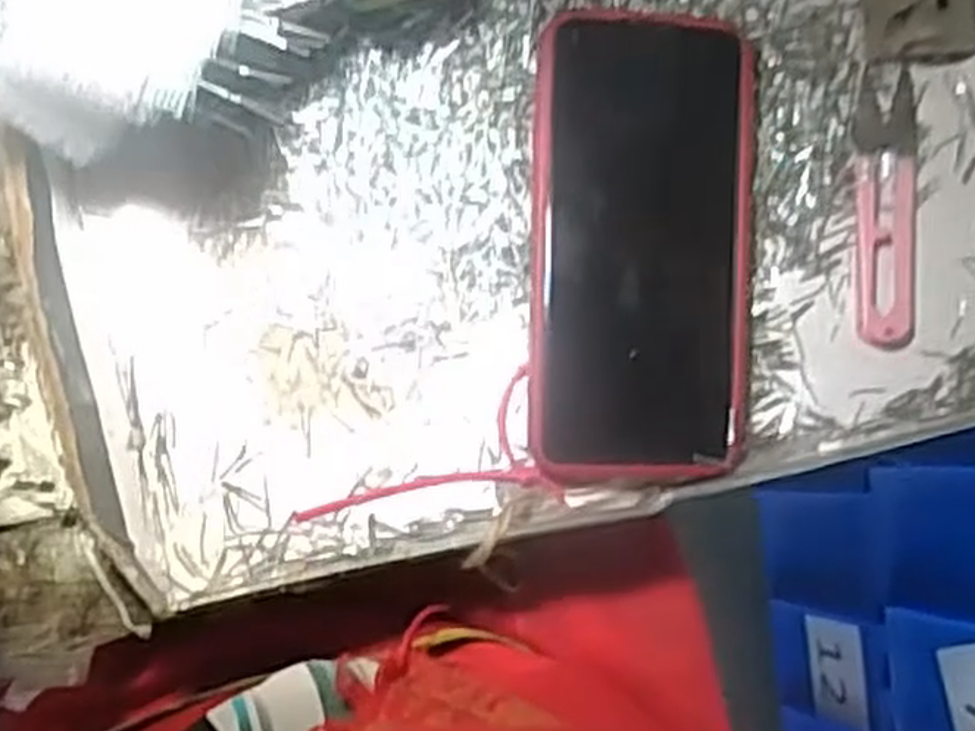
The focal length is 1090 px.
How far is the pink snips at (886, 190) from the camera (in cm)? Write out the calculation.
Edge pixels: (886, 63), (886, 351)
True size ≈ 10.8 cm
Size in the image = 351 − 63 = 288 px
Depth = focal length × true size ÷ size in the image = 1090 × 10.8 ÷ 288 = 40.9 cm
